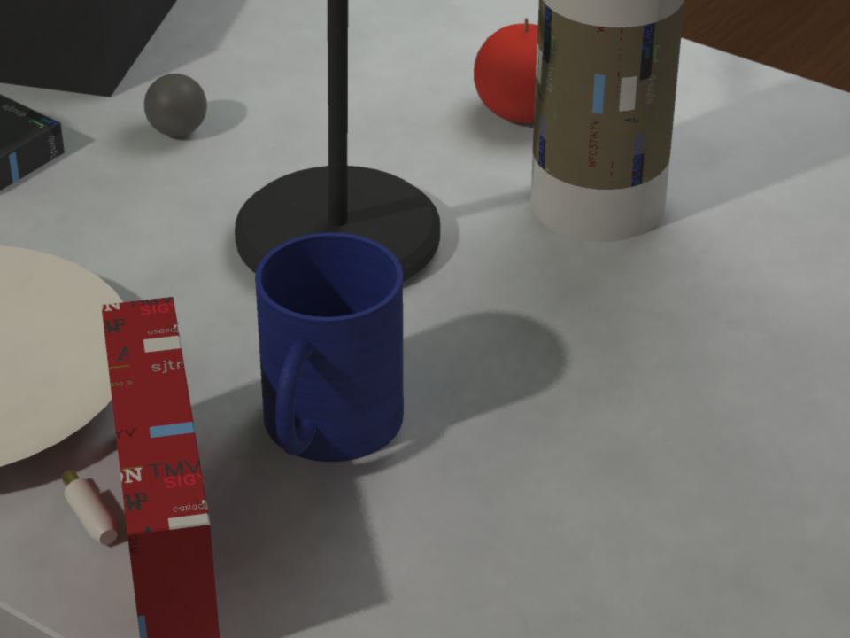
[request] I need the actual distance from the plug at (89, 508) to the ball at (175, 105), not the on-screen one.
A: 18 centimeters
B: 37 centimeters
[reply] B
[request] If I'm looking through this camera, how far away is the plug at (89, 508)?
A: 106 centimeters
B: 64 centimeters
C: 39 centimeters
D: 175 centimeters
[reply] A
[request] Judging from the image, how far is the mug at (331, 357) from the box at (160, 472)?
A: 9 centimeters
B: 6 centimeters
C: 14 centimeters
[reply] C
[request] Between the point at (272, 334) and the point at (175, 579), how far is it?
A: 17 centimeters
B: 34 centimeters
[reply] A
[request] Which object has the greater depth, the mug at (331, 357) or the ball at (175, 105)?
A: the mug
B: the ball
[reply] B
